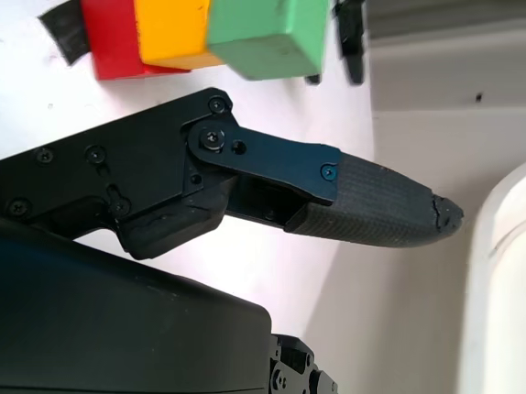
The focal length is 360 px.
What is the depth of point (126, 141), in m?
0.082
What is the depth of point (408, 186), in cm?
9.7
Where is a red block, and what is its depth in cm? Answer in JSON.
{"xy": [109, 18], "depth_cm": 21.6}
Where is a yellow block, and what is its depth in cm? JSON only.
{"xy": [172, 27], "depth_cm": 19.5}
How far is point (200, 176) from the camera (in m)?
0.085
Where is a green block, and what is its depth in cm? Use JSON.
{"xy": [268, 38], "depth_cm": 17.2}
